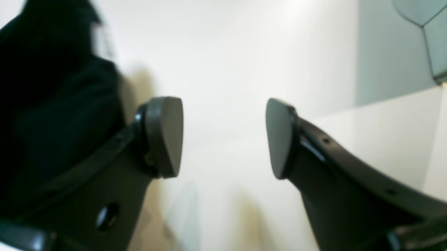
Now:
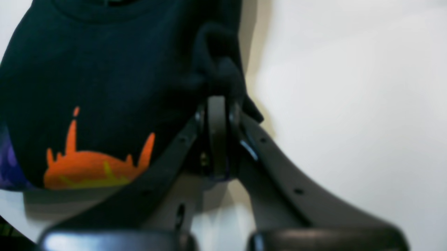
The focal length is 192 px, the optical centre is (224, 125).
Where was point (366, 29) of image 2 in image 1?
[244, 140]
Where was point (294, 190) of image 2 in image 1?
on the gripper
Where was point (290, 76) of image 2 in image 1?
[186, 170]
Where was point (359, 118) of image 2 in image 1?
[227, 210]
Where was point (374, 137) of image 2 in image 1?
[234, 225]
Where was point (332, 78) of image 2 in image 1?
[215, 176]
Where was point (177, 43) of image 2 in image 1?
[85, 146]
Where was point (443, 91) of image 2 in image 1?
[278, 193]
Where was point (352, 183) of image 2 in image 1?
out of view
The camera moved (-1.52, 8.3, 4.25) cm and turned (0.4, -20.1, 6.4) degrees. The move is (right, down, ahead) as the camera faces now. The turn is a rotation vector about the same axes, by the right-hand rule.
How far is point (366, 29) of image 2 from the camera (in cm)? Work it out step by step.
Same point in image 1: (244, 140)
Lens distortion: small
Corrected for the turn = (244, 140) rotated by (-0.4, 20.1, -6.4) degrees = (320, 136)
Disparity in y = 136 - 29 = 107 px
Pixels from centre = 136 - 125 = 11 px
Depth = (focal length * move down - pixels from centre * move ahead) / disparity = (192 * 8.3 - 11 * 4.25) / 107 = (1593.6 - 46.75) / 107 = 1546.85 / 107 = 14.5 cm
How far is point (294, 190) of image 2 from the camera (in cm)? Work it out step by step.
Same point in image 1: it moves with the camera, so can't triangulate
Depth ≈ 5.6 cm
